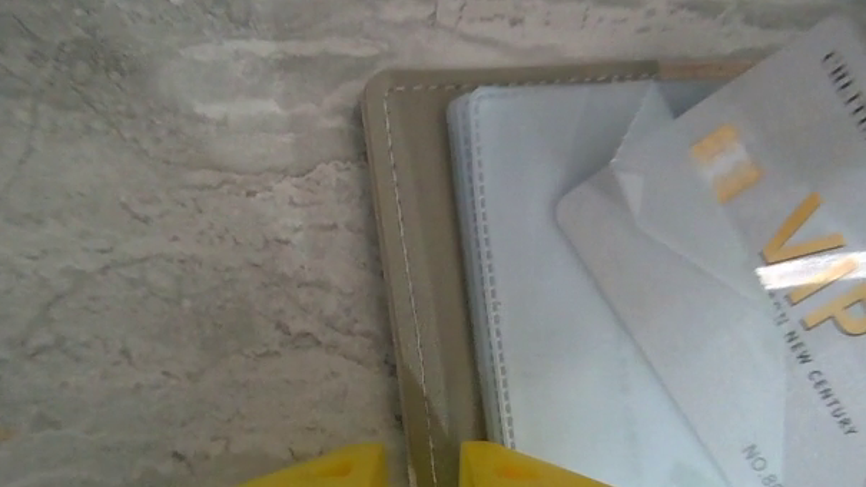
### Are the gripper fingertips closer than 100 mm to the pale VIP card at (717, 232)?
Yes.

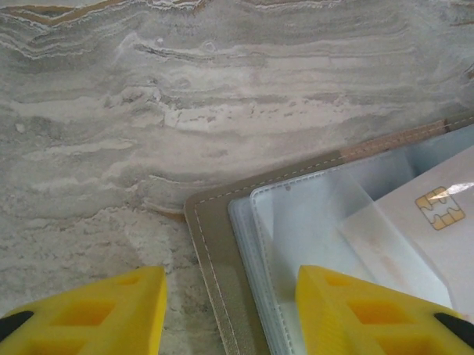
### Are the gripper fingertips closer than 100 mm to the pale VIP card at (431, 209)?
Yes.

